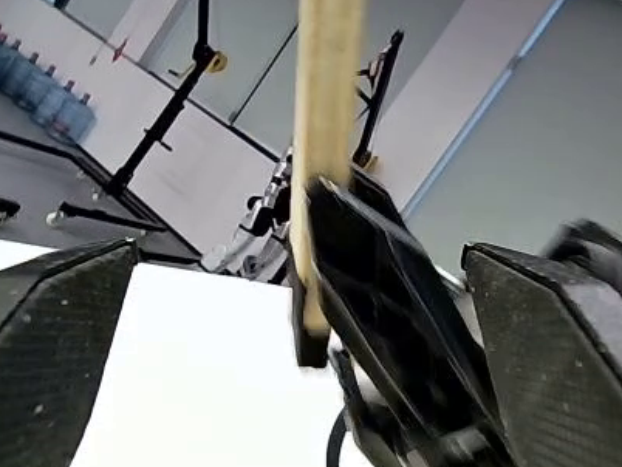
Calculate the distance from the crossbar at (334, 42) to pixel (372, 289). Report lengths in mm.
65 mm
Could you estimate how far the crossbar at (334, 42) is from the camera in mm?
120 mm
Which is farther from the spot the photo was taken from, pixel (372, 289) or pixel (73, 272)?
Pixel (372, 289)
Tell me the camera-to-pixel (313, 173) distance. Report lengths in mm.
127 mm
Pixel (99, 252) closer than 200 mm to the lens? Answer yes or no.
Yes
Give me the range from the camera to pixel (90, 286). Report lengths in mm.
81 mm
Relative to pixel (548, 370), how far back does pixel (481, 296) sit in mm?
25 mm
